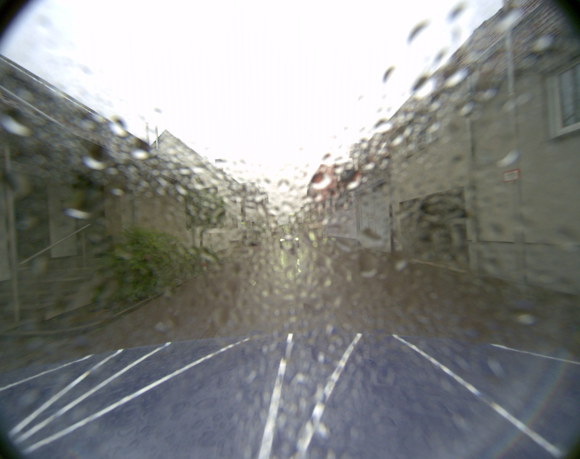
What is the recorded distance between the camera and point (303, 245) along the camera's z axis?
1956cm

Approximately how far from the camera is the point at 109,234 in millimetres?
5479

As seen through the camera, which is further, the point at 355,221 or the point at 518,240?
the point at 355,221

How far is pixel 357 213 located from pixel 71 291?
524 inches

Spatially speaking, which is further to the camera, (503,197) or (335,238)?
(335,238)

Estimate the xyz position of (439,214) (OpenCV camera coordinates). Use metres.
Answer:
(6.16, -0.72, 8.47)

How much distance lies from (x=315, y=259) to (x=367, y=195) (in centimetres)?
522

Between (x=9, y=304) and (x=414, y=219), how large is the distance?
1163cm

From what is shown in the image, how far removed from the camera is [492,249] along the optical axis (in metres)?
4.72

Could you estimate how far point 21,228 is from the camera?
18.5ft

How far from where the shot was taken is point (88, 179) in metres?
5.60

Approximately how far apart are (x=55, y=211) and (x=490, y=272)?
11.0 m

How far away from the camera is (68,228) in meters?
5.66

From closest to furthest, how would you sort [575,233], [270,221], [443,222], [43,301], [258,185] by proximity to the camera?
[575,233] < [43,301] < [443,222] < [258,185] < [270,221]

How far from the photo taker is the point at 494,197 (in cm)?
460

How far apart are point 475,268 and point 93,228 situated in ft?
33.5

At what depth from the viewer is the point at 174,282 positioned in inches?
265

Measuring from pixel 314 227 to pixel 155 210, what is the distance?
75.1 feet

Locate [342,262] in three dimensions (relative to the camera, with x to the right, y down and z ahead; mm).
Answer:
(2359, 1386, 9367)

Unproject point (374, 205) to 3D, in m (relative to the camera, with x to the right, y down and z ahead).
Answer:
(4.70, -1.46, 11.45)

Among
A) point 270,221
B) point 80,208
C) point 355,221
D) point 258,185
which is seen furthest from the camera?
point 270,221

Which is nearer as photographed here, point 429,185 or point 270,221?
point 429,185

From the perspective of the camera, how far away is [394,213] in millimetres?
9010
